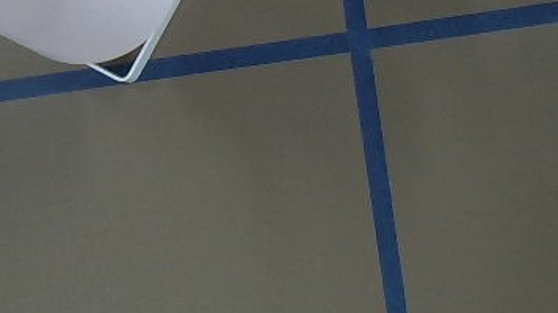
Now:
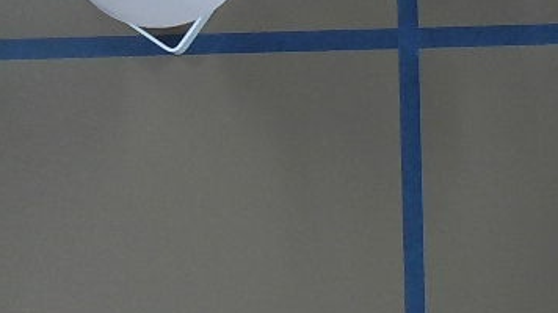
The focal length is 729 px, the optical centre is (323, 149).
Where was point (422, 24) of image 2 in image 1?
[371, 24]
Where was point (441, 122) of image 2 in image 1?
[401, 121]
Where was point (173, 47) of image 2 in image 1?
[123, 76]
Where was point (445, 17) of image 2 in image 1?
[393, 16]
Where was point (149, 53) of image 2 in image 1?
[101, 85]
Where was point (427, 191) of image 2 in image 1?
[394, 191]
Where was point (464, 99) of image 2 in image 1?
[421, 95]
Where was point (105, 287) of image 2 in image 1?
out of view
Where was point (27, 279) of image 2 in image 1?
out of view
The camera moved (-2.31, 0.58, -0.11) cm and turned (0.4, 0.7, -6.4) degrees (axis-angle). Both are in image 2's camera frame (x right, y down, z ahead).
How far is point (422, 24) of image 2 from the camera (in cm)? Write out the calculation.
Match in image 1: (371, 24)
Lens distortion: small
Corrected for the turn = (371, 24) rotated by (-0.4, -0.7, 6.4) degrees = (375, 35)
Shift in x = 375 − 422 = -47 px
Pixels from centre = 375 − 323 = 52 px
Depth = (focal length × move right − pixels from centre × move ahead) / shift = (729 × (-2.31) − 52 × (-0.11)) / (-47) = (-1683.99 − (-5.72)) / (-47) = -1678.27 / (-47) = 35.7 cm
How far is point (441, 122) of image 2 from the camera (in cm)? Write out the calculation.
Match in image 1: (401, 121)
Lens distortion: small
Corrected for the turn = (401, 121) rotated by (-0.4, -0.7, 6.4) degrees = (394, 134)
Shift in x = 394 − 441 = -47 px
Pixels from centre = 394 − 323 = 71 px
Depth = (focal length × move right − pixels from centre × move ahead) / shift = (729 × (-2.31) − 71 × (-0.11)) / (-47) = (-1683.99 − (-7.81)) / (-47) = -1676.18 / (-47) = 35.7 cm
